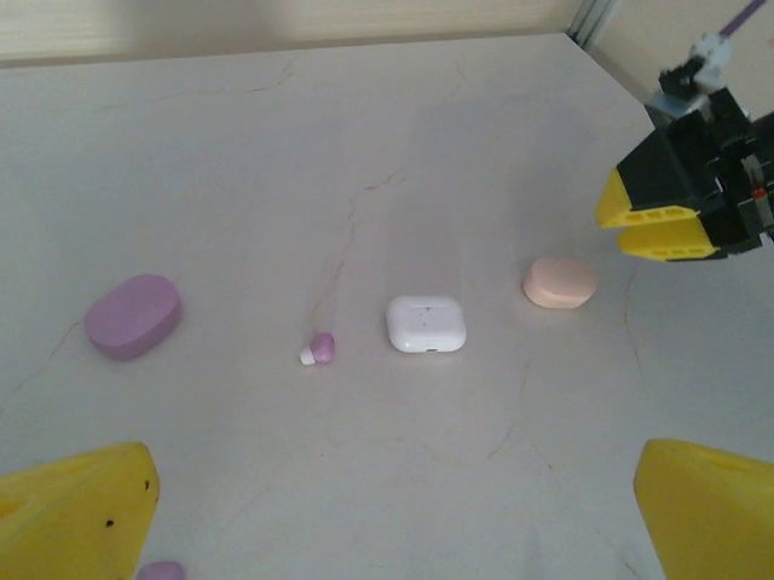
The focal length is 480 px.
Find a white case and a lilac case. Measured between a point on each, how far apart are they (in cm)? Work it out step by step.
White case: pixel (425, 324), depth ~ 34.7 cm
Lilac case: pixel (132, 317), depth ~ 29.9 cm
Difference across the image ~ 18.9 cm
Depth difference = 34.7 - 29.9 = 4.8 cm
Total distance = sqrt(difference across the image**2 + depth difference**2) = sqrt(18.9**2 + 4.8**2) = 19.5 cm
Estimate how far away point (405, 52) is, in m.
0.595
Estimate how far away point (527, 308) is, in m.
0.403
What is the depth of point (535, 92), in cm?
60.8
